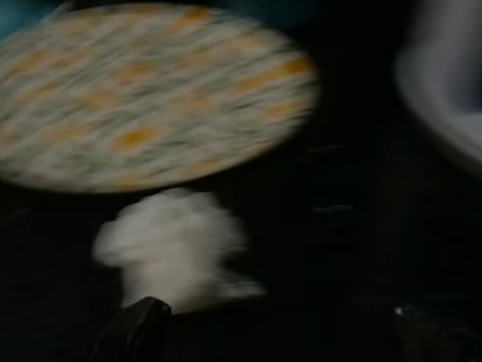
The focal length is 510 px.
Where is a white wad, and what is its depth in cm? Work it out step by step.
Position in the image: (171, 244)
Opposite edges: (121, 275), (245, 231)
Span in pixels = √((245 - 121)² + (275 - 231)²) = 132 px
True span ≈ 5.3 cm
Depth = focal length · true span / span in pixels = 510 · 5.3 / 132 = 20.5 cm
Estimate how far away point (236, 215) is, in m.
0.217
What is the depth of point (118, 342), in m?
0.082
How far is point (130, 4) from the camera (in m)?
0.354
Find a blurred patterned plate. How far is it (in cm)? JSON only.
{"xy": [130, 96], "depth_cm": 28.2}
